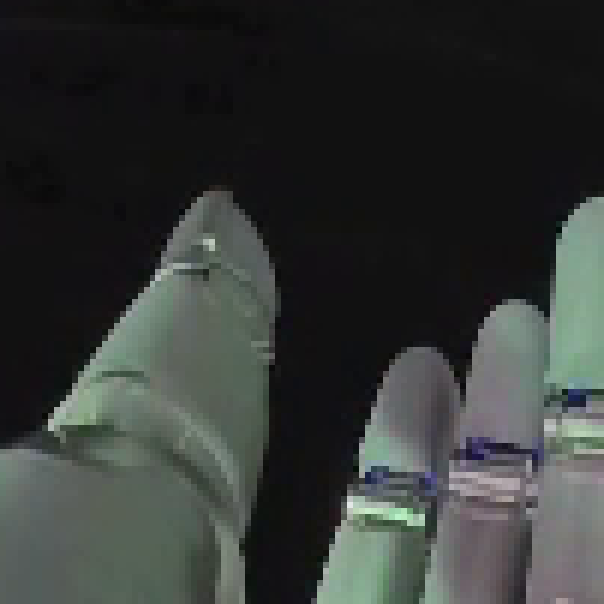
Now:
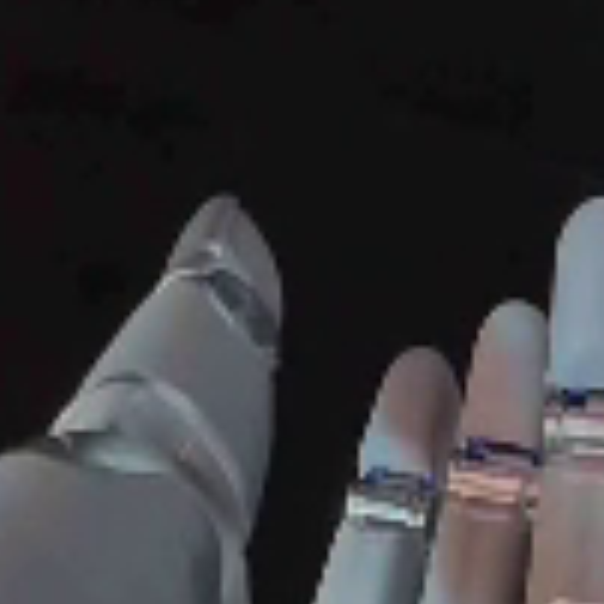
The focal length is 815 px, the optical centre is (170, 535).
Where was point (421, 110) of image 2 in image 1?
[410, 226]
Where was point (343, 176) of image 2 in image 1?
[329, 291]
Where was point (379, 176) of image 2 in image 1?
[366, 293]
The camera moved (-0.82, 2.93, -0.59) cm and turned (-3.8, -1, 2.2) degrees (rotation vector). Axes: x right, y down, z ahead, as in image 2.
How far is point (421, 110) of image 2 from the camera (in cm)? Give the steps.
Match in image 1: (410, 226)
Lens distortion: too large to triangulate
Estimated depth ~ 62.9 cm
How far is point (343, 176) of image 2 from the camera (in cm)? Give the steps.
Match in image 1: (329, 291)
Lens distortion: too large to triangulate
Estimated depth ~ 62.9 cm
